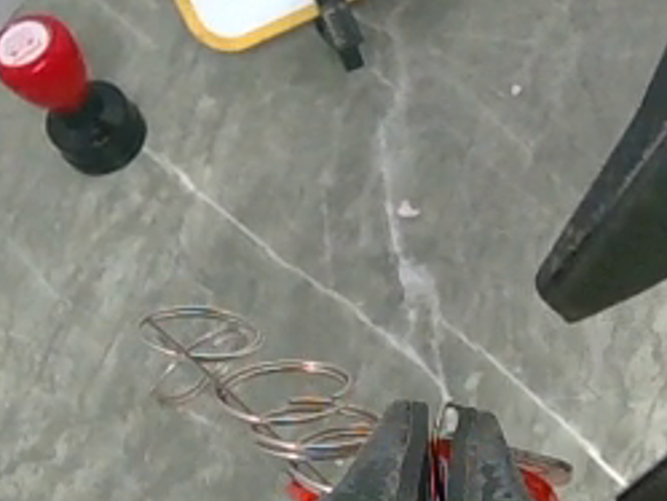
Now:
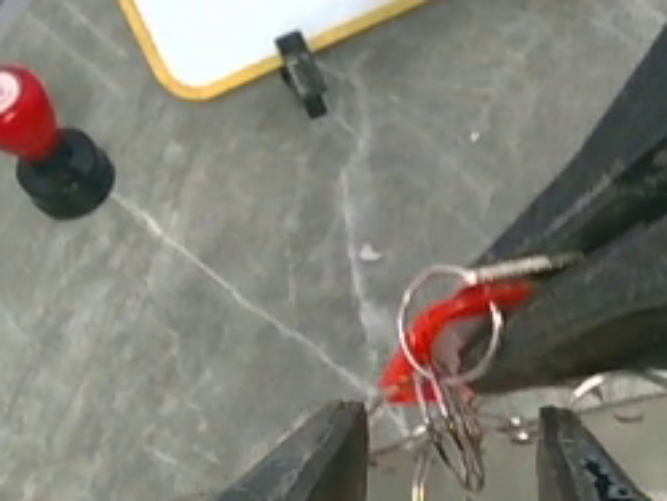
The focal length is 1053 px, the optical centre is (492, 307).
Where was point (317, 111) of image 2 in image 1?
[353, 63]
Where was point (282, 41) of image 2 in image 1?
out of view
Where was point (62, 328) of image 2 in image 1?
[94, 285]
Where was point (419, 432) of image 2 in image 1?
moved
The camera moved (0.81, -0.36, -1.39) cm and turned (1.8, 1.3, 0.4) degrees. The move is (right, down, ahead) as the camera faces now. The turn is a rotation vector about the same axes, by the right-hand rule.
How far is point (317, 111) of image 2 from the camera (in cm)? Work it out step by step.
Match in image 1: (353, 63)
Lens distortion: small
Without the rotation = (353, 63) rotated by (-1.8, -1.3, -0.4) degrees = (328, 98)
Shift in y = 98 - 111 = -13 px
Pixels from centre = 98 - 307 = -209 px
Depth = (focal length · move down - pixels from centre · move ahead) / shift = (1053 · (-0.36) - (-209) · (-1.39)) / (-13) = (-379.08 - 290.51) / (-13) = -669.59 / (-13) = 51.5 cm
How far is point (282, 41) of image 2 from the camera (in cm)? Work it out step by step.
Match in image 1: out of view, so can't triangulate
Depth by eye ≈ 48.6 cm
